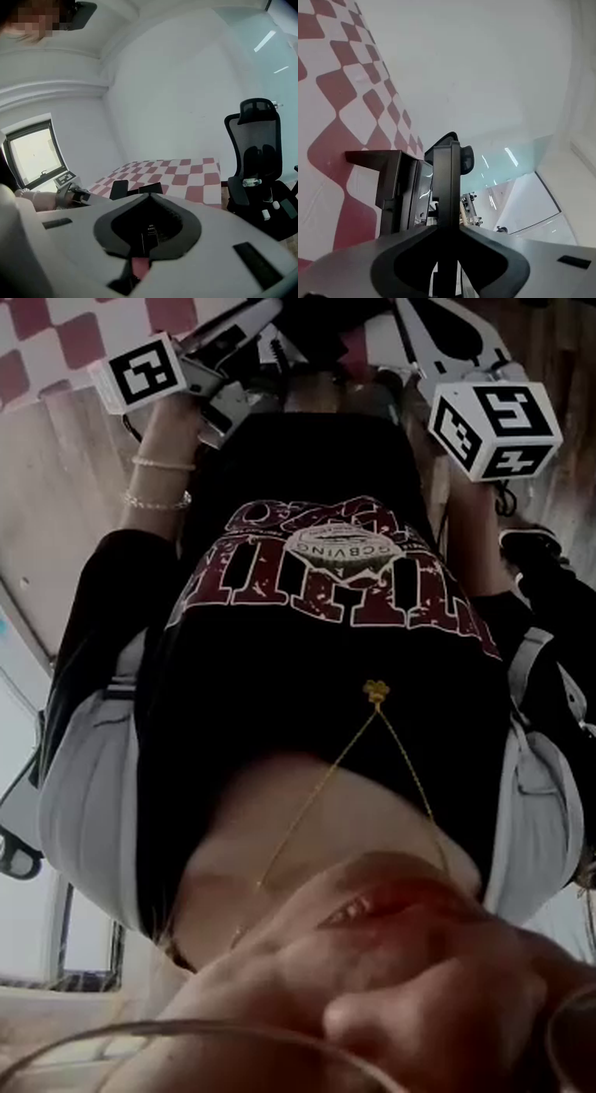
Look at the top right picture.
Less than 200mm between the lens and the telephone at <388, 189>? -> yes
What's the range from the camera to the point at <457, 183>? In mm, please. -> 94mm
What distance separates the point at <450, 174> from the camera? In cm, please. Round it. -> 10cm
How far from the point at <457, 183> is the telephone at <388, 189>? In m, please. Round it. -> 0.07m
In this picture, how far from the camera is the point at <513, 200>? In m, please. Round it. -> 2.67m
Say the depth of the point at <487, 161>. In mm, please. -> 1590mm
